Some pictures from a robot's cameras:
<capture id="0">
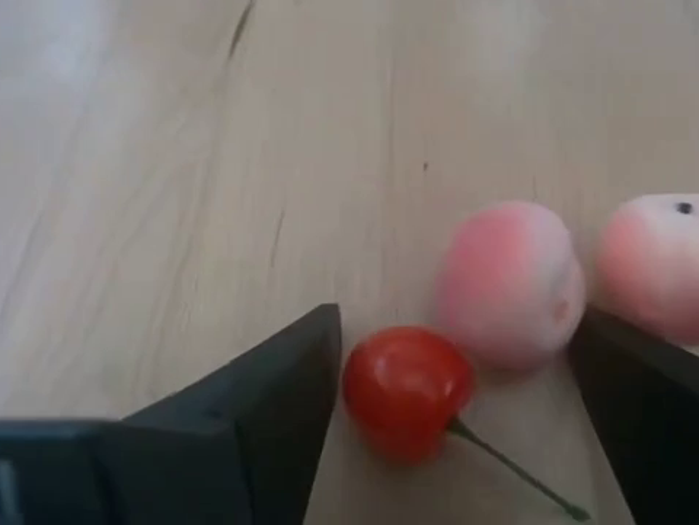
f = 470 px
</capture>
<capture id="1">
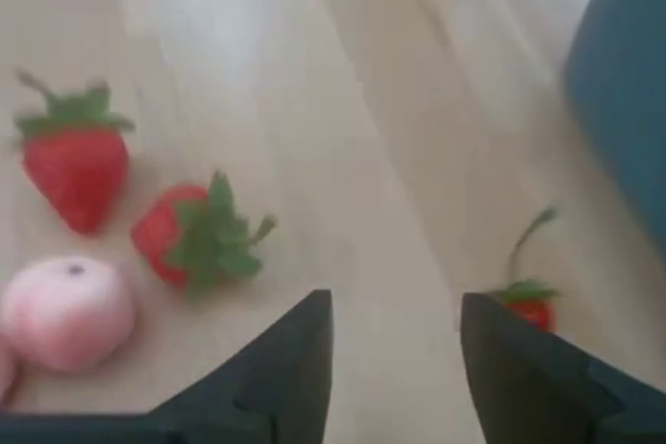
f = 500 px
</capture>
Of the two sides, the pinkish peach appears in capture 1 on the left.
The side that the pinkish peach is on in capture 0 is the right.
